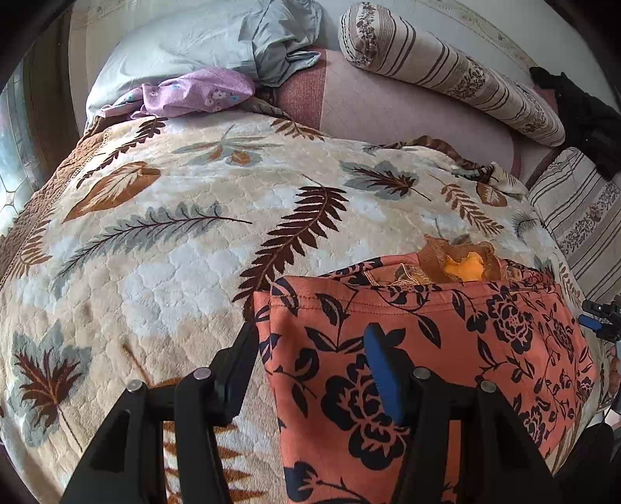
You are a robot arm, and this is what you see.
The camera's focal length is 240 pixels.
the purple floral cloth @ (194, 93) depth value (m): 0.31
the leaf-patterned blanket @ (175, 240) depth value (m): 0.21
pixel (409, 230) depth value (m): 0.28
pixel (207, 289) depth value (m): 0.19
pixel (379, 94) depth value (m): 0.41
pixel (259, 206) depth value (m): 0.26
